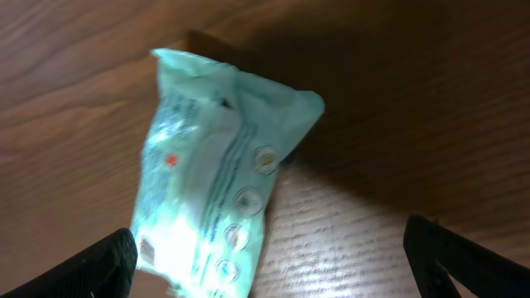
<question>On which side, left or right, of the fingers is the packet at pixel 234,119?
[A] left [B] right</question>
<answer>A</answer>
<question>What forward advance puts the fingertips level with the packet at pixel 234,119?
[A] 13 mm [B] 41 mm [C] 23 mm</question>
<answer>B</answer>
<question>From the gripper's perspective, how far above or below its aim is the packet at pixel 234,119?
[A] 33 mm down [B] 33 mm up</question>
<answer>B</answer>
